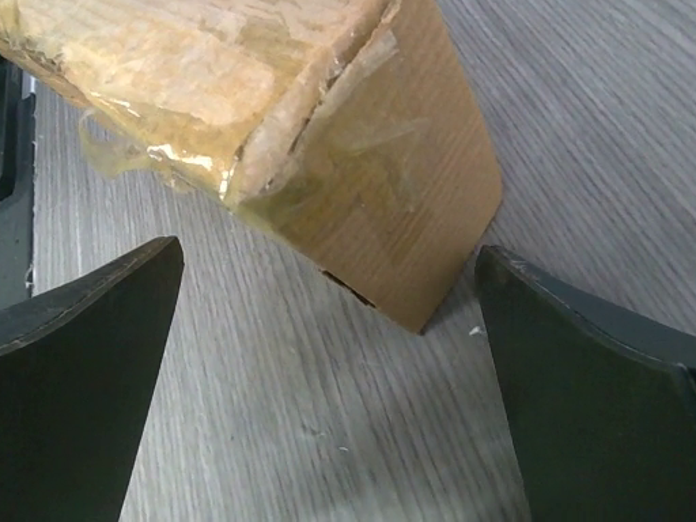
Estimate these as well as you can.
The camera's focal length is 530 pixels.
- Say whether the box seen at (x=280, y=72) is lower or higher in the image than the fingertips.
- higher
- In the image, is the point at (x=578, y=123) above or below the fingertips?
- above
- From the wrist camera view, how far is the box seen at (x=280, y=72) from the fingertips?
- 2.9 in
